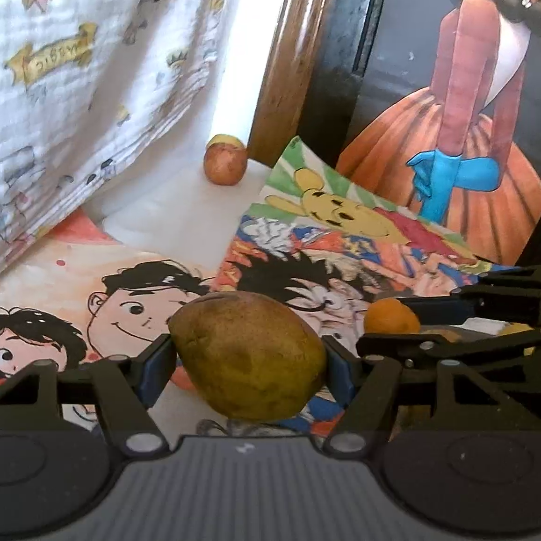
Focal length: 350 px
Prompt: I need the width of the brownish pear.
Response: Approximately 59 millimeters.

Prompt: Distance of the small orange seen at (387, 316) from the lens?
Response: Approximately 191 millimeters.

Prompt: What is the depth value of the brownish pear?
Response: Approximately 114 millimeters.

